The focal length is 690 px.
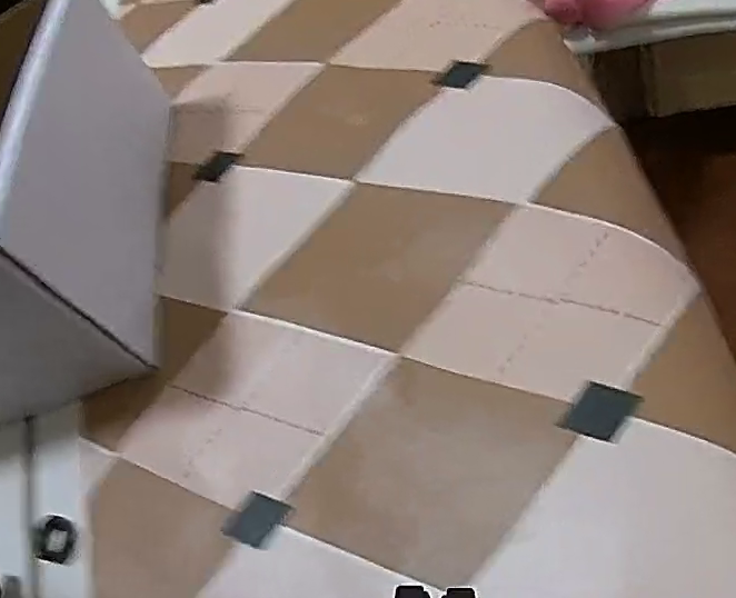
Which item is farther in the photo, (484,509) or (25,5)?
(25,5)

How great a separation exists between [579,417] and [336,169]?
105 mm

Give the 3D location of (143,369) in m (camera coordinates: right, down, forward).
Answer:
(-0.063, 0.018, 0.186)

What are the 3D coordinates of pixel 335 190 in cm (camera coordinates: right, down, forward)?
(-1.0, -3.2, 20.0)

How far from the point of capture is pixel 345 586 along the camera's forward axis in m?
0.142

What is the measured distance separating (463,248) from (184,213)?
3.73 inches

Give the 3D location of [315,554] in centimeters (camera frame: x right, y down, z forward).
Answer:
(-1.3, 5.7, 14.8)

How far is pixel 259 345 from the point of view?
0.181 m

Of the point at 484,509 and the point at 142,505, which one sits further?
the point at 142,505

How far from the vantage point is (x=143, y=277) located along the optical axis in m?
0.197

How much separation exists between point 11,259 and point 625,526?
14.4 cm

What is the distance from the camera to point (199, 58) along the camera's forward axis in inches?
10.42

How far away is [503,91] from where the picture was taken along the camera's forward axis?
0.201m

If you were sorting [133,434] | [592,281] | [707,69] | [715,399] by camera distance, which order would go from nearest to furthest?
[715,399] < [592,281] < [133,434] < [707,69]

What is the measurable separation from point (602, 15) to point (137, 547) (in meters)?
0.540

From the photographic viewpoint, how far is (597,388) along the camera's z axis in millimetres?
146

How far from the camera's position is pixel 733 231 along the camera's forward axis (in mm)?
626

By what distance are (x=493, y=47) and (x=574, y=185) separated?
0.067m

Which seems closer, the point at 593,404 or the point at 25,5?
the point at 593,404

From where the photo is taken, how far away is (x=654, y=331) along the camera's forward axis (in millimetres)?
148

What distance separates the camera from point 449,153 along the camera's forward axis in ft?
0.637

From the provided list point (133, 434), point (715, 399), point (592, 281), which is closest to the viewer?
point (715, 399)
